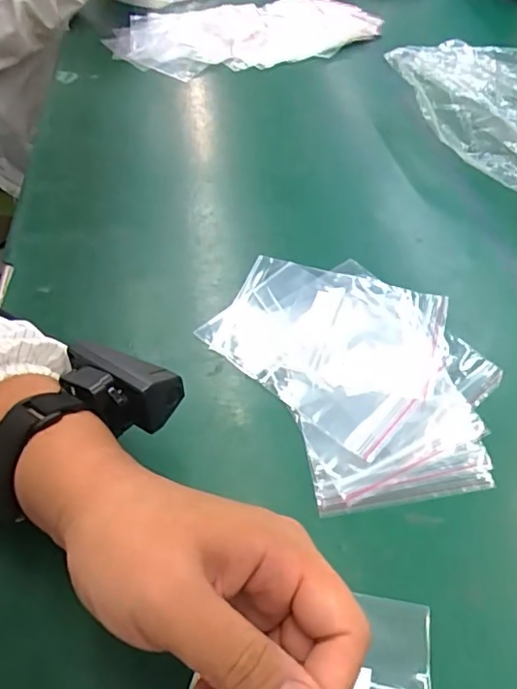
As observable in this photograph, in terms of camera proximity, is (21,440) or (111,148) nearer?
(21,440)

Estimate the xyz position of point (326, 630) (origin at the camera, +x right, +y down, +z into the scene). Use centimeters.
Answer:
(2.7, 11.0, 21.4)

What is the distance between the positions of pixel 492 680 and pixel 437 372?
199 millimetres

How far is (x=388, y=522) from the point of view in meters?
0.342

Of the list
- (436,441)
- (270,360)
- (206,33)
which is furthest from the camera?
(206,33)

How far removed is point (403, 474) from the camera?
36.1cm

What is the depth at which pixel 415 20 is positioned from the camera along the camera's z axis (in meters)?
0.992

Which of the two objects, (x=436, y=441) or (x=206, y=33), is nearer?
(x=436, y=441)

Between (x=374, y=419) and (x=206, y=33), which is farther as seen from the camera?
(x=206, y=33)

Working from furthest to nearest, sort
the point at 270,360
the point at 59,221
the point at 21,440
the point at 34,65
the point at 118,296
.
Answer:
1. the point at 34,65
2. the point at 59,221
3. the point at 118,296
4. the point at 270,360
5. the point at 21,440

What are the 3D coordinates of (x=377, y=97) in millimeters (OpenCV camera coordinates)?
(159, -330, 703)

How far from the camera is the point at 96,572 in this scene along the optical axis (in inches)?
8.70

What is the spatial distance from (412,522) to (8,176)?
3.417ft

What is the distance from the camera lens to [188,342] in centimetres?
44.3

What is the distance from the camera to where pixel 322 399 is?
404mm

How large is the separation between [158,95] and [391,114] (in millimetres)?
312

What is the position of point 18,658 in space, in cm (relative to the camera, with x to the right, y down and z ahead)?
(-12.1, 16.0, 29.6)

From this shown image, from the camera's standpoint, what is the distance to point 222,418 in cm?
40.0

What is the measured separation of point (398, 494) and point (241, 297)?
0.716 feet

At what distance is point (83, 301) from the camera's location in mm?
474

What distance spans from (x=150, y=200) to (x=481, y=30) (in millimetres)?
809

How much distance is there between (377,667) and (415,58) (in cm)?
64.8

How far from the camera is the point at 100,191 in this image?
22.94 inches
